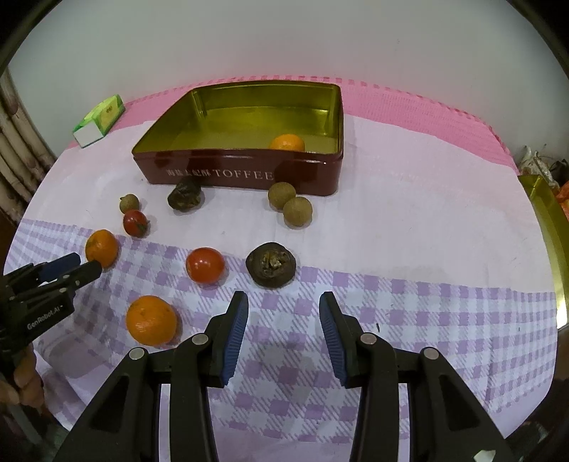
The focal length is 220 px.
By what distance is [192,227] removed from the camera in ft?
0.66

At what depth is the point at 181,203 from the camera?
19.6 cm

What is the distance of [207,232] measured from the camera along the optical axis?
0.20 m

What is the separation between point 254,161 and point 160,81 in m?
0.48

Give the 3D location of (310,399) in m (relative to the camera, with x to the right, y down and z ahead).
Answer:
(0.020, 0.113, 0.126)

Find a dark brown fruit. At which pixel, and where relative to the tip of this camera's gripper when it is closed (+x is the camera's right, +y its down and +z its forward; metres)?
[271, 265], offset (-0.009, -0.020, 0.026)

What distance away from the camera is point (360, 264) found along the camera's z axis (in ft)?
0.57

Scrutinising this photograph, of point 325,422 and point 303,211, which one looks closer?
point 325,422

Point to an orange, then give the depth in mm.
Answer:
(151, 320), 128 mm

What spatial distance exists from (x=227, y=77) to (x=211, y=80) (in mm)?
39

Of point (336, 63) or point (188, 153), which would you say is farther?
point (336, 63)

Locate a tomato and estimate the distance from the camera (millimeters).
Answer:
[205,265], 153 millimeters

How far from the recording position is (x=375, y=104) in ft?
0.98

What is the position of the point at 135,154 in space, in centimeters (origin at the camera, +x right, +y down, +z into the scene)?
(-16.7, -9.9, 19.4)

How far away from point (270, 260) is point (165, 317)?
89mm

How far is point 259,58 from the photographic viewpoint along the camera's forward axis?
0.34 meters

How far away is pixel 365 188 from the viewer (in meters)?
0.21

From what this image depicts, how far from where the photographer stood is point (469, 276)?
15.8 centimetres

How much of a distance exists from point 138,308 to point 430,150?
386 millimetres

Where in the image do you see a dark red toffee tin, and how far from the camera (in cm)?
(245, 174), 20.0 cm

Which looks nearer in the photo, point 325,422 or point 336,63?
point 325,422
